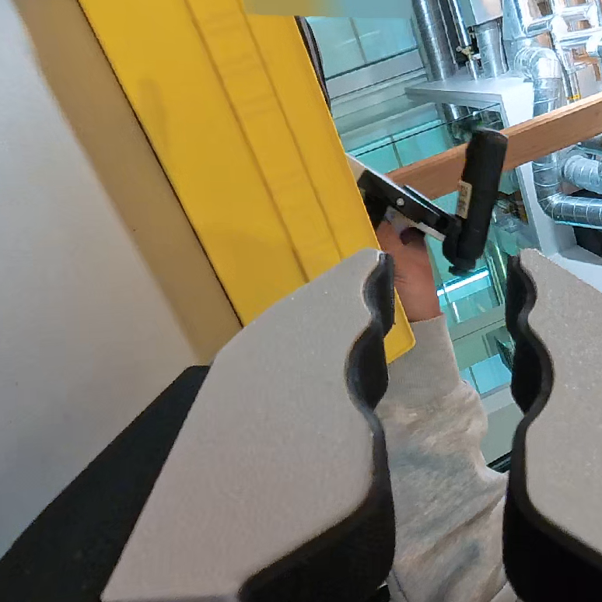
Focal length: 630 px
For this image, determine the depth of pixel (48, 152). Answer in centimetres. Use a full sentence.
Along the camera's viewing axis, pixel (48, 152) is 22.2 cm out.
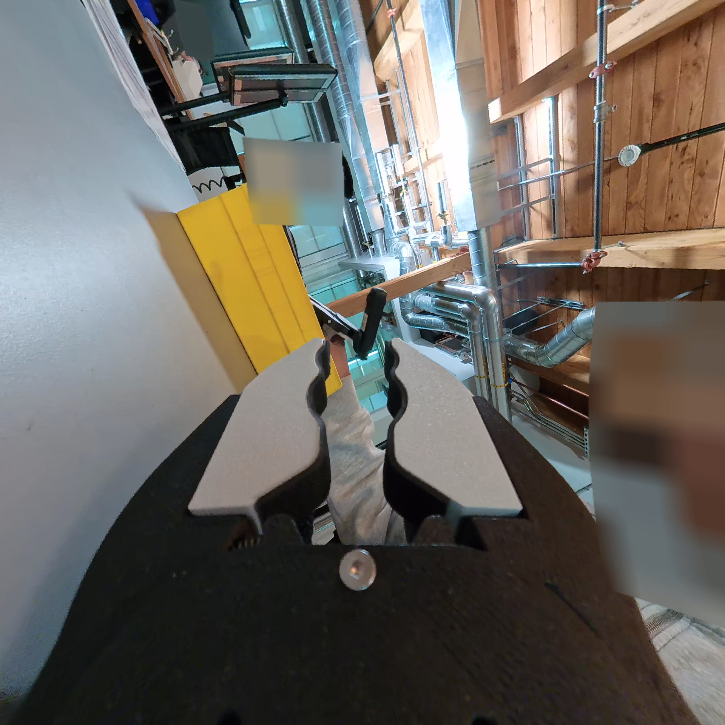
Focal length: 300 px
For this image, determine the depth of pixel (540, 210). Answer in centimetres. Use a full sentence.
Along the camera's viewing axis, pixel (540, 210) is 299.6 cm out.
